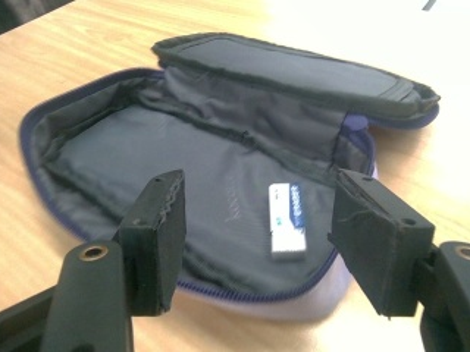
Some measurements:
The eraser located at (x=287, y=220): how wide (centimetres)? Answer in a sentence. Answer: Measured across, the eraser located at (x=287, y=220) comes to 1.7 cm.
